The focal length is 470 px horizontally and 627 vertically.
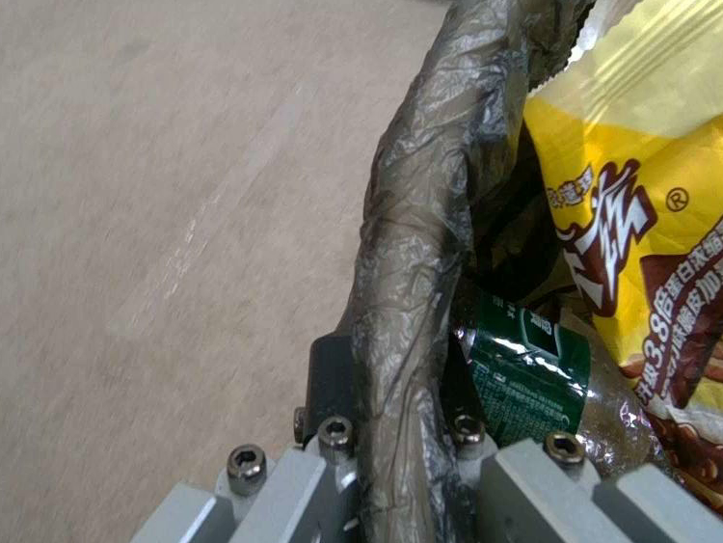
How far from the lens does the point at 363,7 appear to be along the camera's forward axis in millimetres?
1141

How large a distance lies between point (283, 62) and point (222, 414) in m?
0.633

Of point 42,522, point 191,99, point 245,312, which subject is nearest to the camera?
point 42,522

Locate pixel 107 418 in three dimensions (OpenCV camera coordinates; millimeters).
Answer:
(-254, 110, 454)

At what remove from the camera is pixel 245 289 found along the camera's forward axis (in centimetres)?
57.2

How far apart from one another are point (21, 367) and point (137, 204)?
0.229 metres

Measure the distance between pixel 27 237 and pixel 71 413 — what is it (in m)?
0.245

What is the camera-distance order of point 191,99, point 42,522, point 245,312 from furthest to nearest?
1. point 191,99
2. point 245,312
3. point 42,522

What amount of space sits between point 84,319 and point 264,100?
44.7 centimetres

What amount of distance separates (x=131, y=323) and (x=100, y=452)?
12.8 centimetres

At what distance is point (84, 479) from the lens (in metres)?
0.414

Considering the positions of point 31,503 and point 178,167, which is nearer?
point 31,503

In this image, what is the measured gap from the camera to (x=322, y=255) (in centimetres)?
62.1

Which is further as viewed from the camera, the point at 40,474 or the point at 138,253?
the point at 138,253

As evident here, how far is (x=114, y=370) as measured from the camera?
1.600 ft

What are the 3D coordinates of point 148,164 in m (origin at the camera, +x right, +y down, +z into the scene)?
(-0.325, -0.122, 0.703)

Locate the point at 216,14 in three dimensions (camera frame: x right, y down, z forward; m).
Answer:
(-0.328, -0.433, 1.049)

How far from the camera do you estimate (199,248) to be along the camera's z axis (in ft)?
1.996

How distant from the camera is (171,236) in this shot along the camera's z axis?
616 mm

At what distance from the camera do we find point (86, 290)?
54.8 centimetres

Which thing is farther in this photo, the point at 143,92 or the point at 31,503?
the point at 143,92

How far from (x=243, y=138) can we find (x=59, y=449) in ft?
1.502

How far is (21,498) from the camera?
0.399 metres
